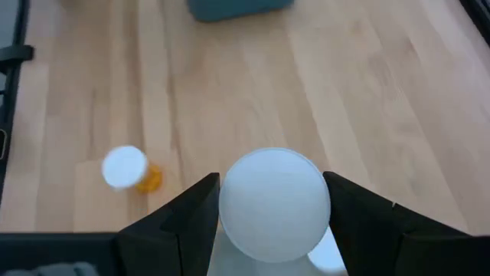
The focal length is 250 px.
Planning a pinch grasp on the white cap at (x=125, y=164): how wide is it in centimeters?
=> 4.7
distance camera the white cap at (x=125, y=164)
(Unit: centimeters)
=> 25.8
